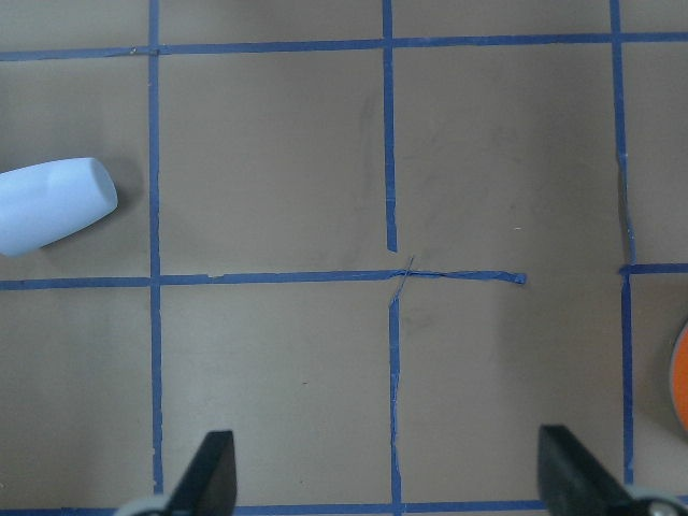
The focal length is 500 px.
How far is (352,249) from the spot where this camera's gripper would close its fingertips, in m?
0.36

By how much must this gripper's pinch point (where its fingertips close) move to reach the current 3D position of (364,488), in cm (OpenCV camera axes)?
(0.8, 17.6, 34.8)

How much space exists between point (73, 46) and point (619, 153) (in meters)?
0.57

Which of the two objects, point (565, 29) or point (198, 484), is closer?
point (198, 484)

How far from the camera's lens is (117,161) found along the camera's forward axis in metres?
0.51

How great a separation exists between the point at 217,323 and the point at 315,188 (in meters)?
0.17

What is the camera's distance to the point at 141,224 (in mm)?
513

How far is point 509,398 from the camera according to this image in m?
0.51

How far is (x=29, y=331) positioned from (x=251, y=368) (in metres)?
0.23

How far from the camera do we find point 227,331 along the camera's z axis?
51.1 centimetres

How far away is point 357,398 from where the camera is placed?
0.51 m

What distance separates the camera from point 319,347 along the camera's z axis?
0.51 metres

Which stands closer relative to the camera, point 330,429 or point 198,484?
point 198,484

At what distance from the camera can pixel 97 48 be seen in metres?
0.52

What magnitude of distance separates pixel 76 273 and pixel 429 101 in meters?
0.40

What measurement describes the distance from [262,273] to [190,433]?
180 mm

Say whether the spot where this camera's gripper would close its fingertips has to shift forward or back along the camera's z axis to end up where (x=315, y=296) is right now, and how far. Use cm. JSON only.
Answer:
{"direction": "forward", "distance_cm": 35.1}

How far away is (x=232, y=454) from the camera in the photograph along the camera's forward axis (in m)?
0.14

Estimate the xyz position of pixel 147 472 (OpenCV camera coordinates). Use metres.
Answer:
(-0.203, 0.218, 0.511)

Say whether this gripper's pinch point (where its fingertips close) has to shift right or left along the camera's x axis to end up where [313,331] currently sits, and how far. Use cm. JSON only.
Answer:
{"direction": "left", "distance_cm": 4.5}

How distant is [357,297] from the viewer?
0.51m

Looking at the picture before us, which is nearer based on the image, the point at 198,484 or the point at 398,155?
the point at 198,484

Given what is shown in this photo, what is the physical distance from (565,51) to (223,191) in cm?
38.1

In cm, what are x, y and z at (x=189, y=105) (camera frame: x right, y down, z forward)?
(-16.0, -15.9, 51.4)

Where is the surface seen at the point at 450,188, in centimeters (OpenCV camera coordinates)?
(10.8, -7.3, 51.1)
